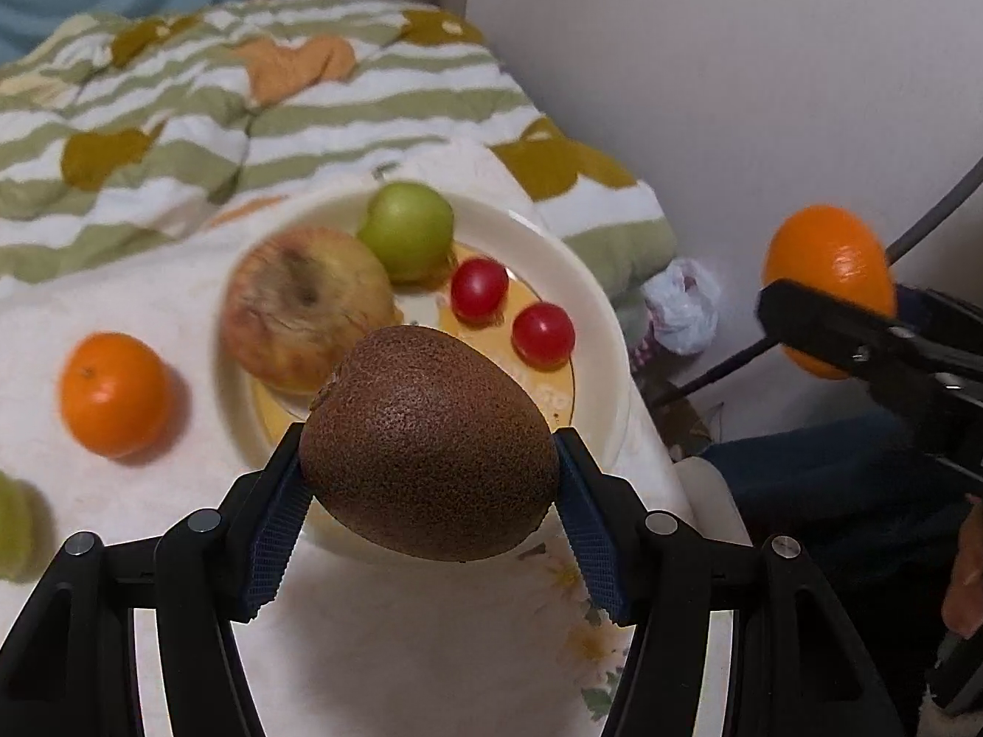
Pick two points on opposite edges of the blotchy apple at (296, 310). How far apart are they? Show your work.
Physical size ≈ 6.9 cm
Endpoints: (236, 363), (367, 249)
Size in pixels = √((367 - 236)² + (363 - 249)²) = 174 px
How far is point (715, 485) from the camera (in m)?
0.18
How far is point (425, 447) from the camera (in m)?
0.09
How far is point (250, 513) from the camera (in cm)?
7.5
